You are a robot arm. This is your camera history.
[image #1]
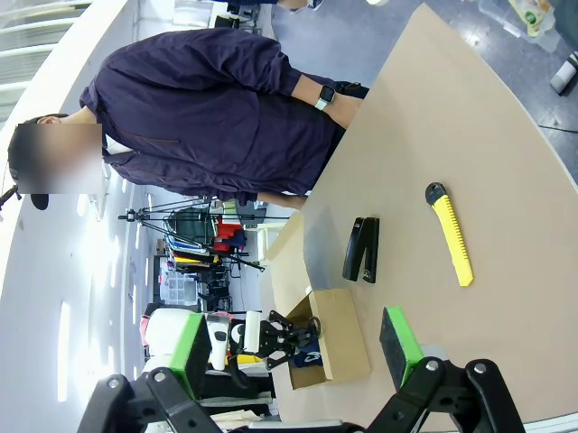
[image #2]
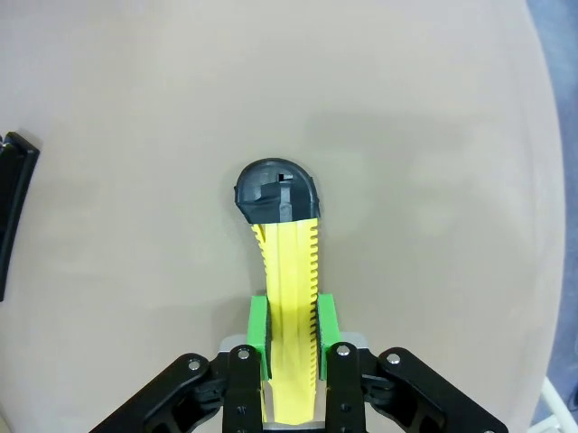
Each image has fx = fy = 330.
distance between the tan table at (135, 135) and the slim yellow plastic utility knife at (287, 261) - 10 centimeters.
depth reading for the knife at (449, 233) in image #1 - 39 centimeters.
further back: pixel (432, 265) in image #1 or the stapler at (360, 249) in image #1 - The stapler at (360, 249) in image #1.
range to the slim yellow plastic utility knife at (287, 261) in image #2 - 15 centimeters.
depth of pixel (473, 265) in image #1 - 36 centimeters.
